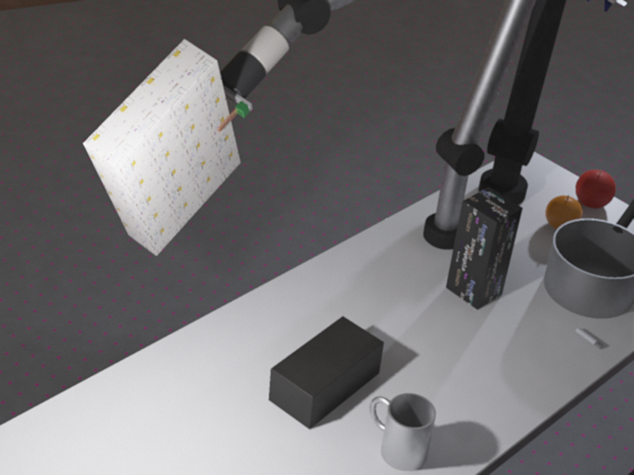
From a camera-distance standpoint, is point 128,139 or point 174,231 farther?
point 174,231

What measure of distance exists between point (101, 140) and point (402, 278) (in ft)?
2.307

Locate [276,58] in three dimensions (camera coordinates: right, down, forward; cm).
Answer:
(-6.3, -27.6, 168.4)

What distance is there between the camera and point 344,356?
169.9cm

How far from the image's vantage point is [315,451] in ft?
5.371

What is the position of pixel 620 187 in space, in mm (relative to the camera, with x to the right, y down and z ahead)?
(1030, -171, 3693)

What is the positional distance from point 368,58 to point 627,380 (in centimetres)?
181.8

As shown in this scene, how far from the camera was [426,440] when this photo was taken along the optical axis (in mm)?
1593

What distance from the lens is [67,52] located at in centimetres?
412.9

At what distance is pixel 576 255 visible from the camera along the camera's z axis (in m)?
2.044

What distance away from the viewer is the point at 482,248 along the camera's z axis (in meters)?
1.849

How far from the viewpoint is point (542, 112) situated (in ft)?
13.262

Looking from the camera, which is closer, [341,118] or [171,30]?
[341,118]

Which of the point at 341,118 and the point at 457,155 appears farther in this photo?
the point at 341,118

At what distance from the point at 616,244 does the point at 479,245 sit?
1.039 feet

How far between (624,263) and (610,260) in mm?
29

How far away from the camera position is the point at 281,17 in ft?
5.556
